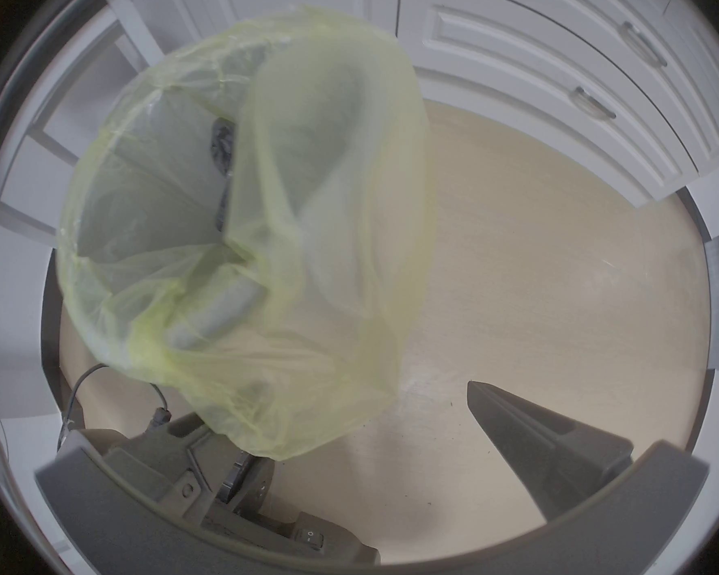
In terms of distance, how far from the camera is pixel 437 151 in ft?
1.080

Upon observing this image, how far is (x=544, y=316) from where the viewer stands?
0.275 metres

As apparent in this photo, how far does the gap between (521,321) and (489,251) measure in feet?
0.407

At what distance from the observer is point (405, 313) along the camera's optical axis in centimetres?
27.8

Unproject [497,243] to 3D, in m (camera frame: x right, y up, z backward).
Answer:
(0.222, 0.070, -0.297)

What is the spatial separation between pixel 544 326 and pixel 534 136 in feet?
1.407

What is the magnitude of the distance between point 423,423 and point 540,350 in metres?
0.223

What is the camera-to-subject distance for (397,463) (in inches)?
10.00

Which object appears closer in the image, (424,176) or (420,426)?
(420,426)

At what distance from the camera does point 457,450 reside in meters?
0.252

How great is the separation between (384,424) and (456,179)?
406mm

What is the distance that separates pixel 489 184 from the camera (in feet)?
1.035

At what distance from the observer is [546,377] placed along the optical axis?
259mm

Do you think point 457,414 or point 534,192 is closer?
point 457,414

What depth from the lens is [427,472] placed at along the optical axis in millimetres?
249

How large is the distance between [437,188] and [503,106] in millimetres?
274

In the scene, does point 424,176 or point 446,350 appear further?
point 424,176

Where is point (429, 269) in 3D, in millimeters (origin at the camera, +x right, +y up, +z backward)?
(102, 26, -296)

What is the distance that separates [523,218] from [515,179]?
0.087 m

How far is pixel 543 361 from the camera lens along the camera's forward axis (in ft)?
0.866

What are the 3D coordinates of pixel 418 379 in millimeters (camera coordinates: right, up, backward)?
(82, -128, -273)
